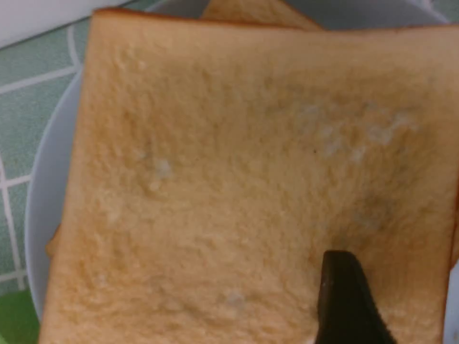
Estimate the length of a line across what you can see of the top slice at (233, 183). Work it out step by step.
True size ≈ 11.5 cm
Edge pixels: (69, 176), (457, 194)
Apparent size = √((457 − 69)² + (194 − 176)²) = 388 px
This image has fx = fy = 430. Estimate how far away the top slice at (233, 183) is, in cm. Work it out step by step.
Distance from the camera = focal length × true size ÷ apparent size = 430 × 11.5 ÷ 388 = 12.7 cm
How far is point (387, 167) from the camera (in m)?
0.13
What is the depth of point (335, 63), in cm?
13.1
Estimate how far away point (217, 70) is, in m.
0.13
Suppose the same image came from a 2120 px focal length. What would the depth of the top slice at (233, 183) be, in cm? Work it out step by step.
Distance from the camera = focal length × true size ÷ apparent size = 2120 × 11.5 ÷ 388 = 62.8 cm
